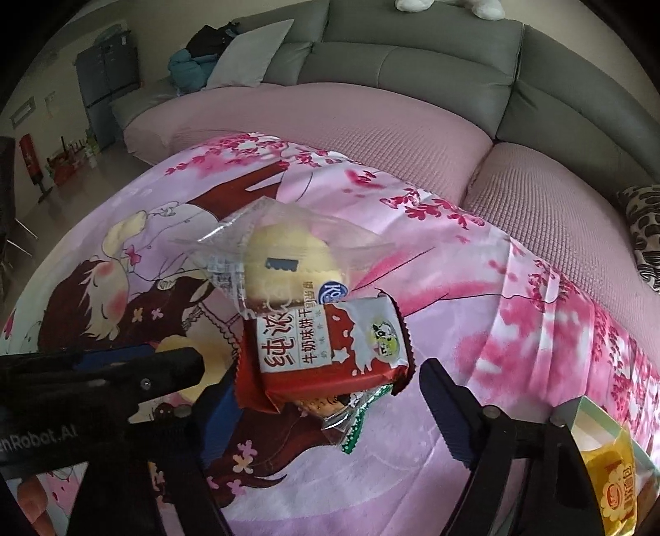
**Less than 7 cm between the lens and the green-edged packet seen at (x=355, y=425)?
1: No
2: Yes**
1: No

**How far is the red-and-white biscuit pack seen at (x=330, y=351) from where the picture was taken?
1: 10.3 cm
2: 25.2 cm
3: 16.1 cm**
1: 10.3 cm

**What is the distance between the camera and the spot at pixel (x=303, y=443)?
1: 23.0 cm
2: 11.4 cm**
2: 11.4 cm

